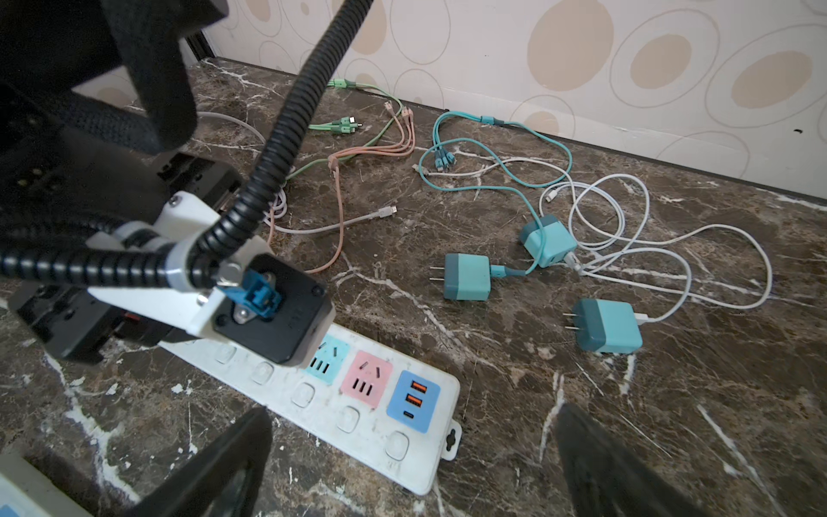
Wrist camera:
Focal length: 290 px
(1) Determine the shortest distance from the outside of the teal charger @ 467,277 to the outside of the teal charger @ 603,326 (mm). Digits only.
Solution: 79
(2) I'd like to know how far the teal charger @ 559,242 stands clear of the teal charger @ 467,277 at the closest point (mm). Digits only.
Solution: 55
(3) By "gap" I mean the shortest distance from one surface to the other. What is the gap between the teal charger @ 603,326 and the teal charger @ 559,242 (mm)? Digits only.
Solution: 50
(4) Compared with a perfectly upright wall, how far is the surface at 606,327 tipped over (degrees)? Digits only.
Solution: 88
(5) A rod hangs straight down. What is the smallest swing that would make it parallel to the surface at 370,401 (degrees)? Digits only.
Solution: 89
